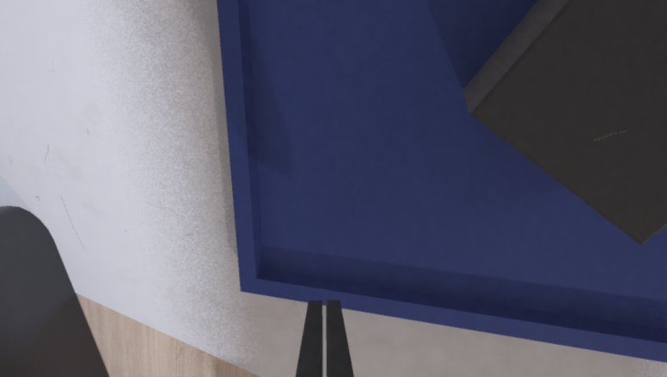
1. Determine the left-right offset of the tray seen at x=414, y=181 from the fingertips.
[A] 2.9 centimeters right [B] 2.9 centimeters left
A
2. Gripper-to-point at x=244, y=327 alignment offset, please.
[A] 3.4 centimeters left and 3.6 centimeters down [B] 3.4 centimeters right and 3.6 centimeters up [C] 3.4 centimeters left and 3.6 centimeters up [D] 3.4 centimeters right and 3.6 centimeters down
A
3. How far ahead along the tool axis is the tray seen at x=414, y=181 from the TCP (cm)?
1.9 centimeters
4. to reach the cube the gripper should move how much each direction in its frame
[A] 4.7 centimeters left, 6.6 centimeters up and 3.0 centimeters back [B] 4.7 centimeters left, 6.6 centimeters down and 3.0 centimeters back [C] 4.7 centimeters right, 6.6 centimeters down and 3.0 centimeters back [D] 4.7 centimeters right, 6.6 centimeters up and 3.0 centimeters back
D
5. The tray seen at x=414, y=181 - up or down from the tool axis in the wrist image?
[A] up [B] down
A
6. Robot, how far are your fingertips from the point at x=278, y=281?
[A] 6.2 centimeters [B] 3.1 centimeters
B
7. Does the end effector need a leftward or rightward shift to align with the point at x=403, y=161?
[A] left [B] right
B
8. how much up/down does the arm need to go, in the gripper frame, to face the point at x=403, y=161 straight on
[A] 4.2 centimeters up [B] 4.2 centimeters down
A
